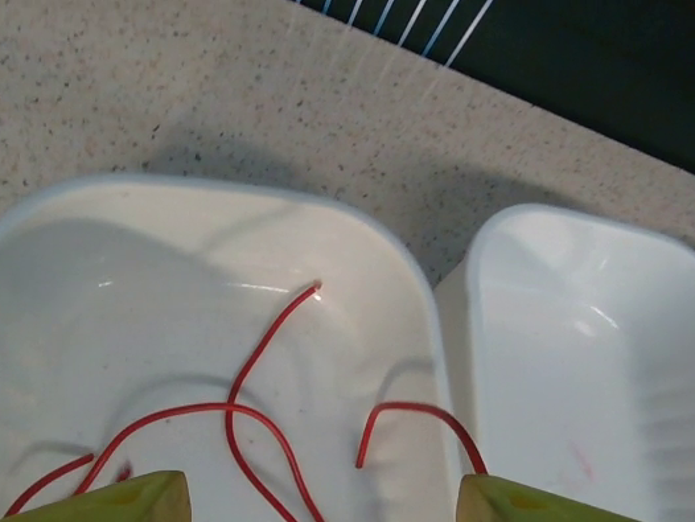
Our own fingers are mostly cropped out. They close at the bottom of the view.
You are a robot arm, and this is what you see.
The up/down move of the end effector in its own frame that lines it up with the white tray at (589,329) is 73 mm down.
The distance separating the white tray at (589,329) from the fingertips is 264 mm.
